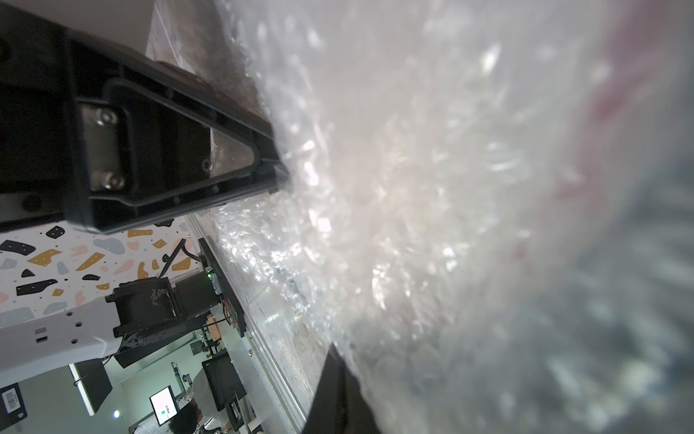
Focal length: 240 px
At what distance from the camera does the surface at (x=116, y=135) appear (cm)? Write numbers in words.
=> nine centimetres
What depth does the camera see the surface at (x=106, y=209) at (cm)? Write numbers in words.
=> nine centimetres
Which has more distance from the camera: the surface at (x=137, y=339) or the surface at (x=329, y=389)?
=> the surface at (x=137, y=339)
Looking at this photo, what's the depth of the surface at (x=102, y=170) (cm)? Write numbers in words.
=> nine centimetres
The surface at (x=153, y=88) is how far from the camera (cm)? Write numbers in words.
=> nine centimetres
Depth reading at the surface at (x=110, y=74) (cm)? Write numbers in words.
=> nine centimetres
